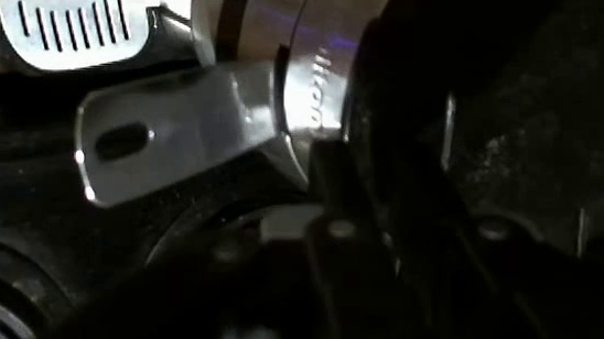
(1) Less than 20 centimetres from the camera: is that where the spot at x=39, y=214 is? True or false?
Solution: False.
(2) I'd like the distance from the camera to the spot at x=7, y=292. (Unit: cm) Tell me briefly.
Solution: 42.5 centimetres.
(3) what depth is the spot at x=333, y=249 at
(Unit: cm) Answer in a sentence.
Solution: That's 12.4 centimetres.
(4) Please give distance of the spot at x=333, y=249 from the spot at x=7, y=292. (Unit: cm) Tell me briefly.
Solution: Roughly 34.6 centimetres in a straight line.
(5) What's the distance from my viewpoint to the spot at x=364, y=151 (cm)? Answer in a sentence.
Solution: The spot at x=364, y=151 sits about 17.4 centimetres away.
